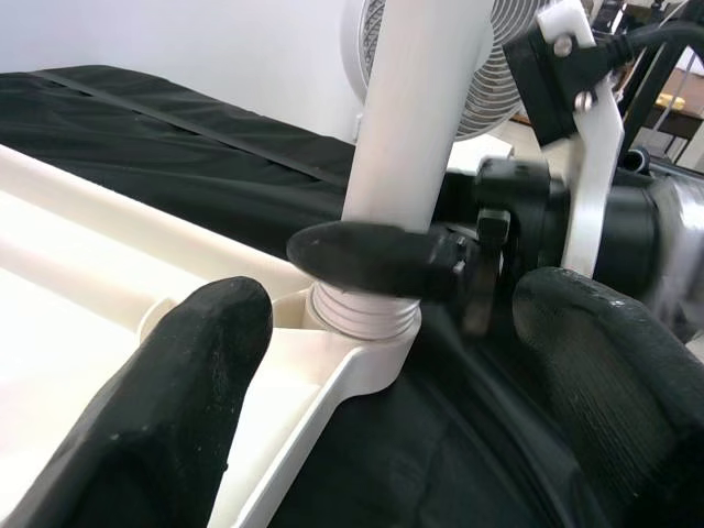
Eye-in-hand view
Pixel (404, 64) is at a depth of 5.1 inches.
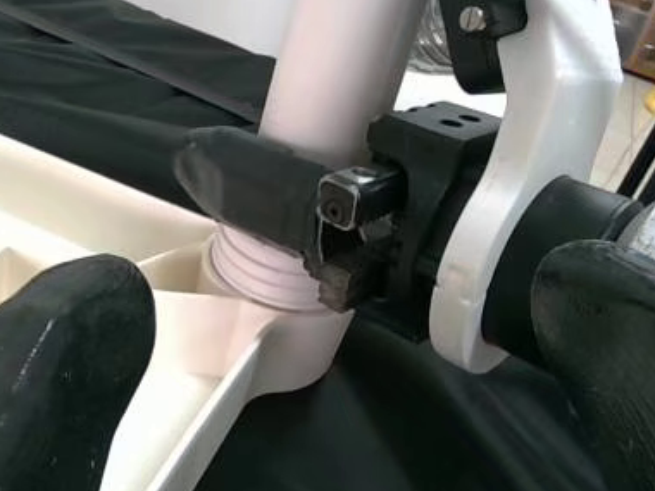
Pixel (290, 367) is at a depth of 7.4 inches.
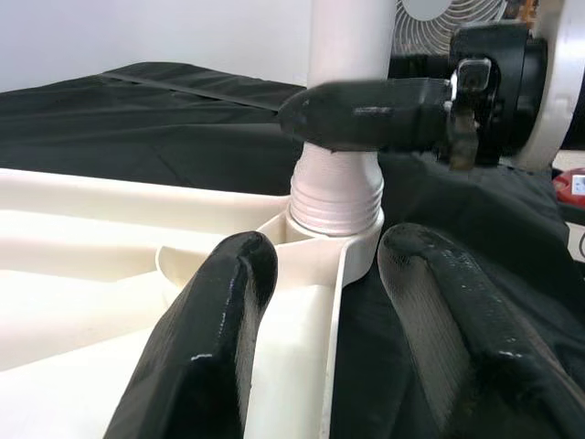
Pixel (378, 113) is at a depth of 5.3 inches.
